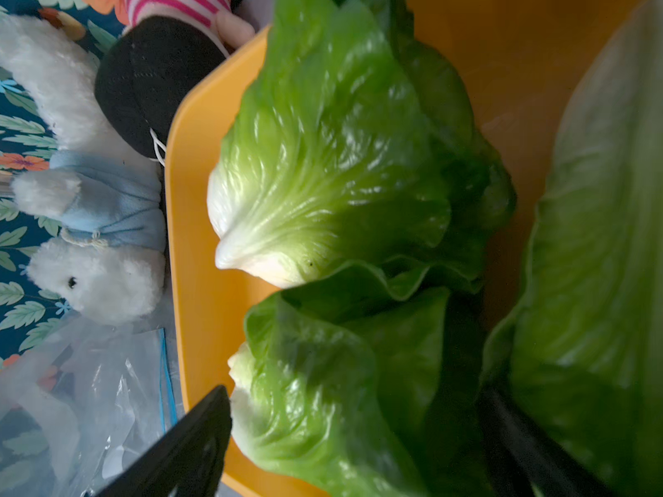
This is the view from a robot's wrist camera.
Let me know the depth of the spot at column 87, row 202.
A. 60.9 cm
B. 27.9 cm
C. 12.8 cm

B

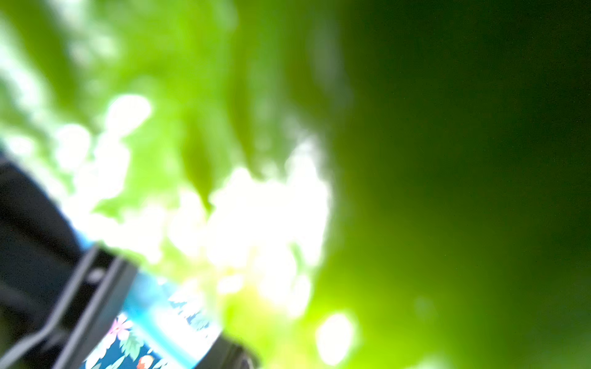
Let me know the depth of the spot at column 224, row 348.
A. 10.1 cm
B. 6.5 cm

B

